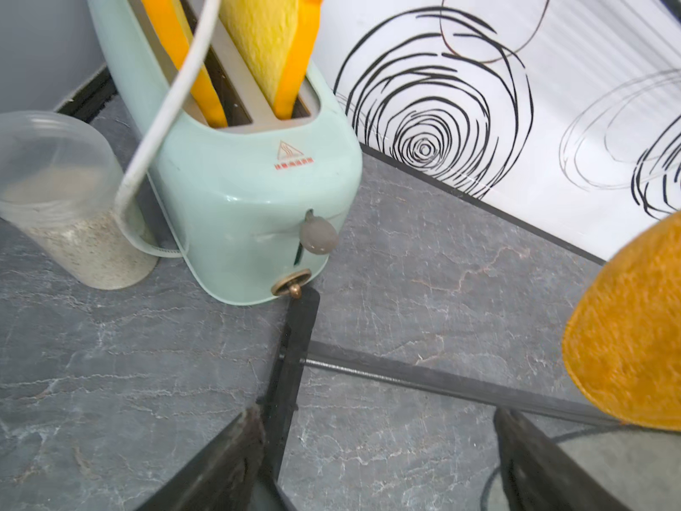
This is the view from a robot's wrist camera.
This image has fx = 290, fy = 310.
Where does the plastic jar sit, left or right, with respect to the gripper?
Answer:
Left.
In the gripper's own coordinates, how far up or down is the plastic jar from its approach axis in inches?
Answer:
2.2 inches up.
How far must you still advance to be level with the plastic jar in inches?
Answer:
~4.1 inches.
